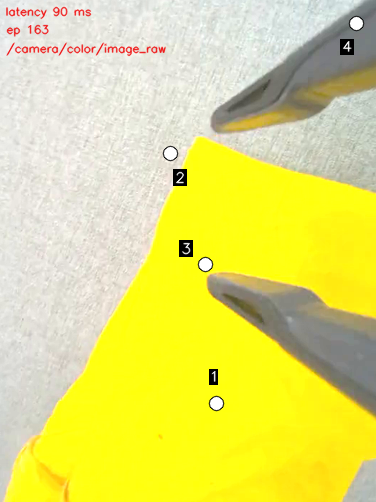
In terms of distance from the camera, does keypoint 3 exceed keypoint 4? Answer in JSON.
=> {"result": true}
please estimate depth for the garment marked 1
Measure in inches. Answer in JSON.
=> {"result_in": 6}
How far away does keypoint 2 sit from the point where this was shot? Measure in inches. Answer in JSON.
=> {"result_in": 7}
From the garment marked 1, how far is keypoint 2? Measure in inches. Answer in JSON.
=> {"result_in": 5}
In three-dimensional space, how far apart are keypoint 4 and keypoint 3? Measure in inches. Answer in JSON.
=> {"result_in": 4}
